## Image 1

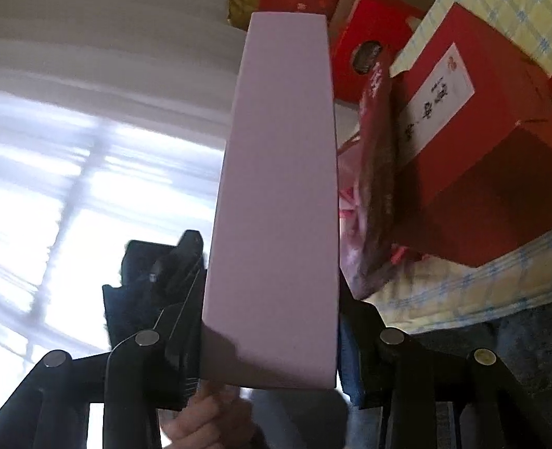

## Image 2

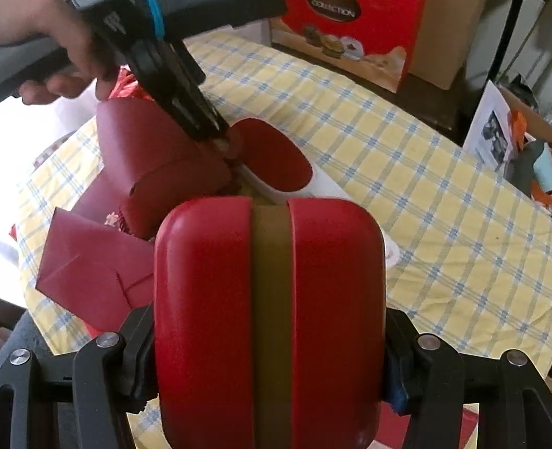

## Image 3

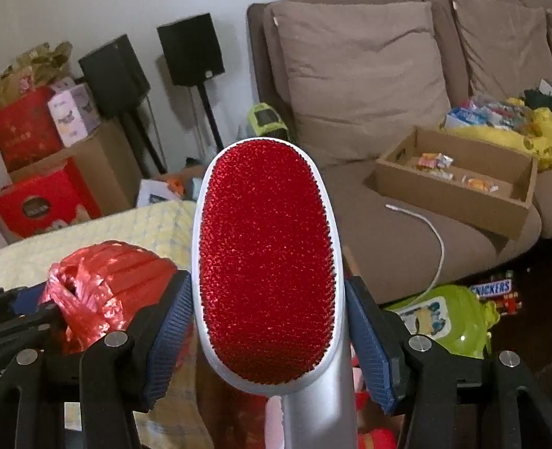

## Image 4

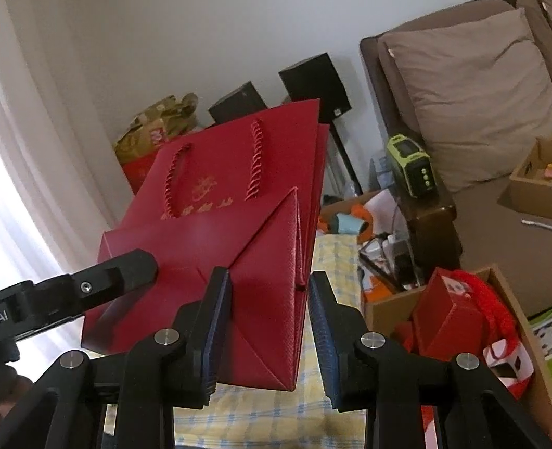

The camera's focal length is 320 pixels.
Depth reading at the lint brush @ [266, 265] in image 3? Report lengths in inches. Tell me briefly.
Roughly 4.5 inches.
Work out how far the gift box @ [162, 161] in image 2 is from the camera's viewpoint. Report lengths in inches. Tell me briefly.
7.7 inches, roughly.
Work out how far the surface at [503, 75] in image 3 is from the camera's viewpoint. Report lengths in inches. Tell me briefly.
34.2 inches or so.
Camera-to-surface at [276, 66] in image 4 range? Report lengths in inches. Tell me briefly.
Close to 45.7 inches.
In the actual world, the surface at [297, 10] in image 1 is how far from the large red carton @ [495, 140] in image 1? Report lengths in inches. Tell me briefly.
It's about 32.5 inches.
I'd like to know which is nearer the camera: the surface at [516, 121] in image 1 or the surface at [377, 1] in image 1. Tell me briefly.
Looks like the surface at [516, 121] in image 1.
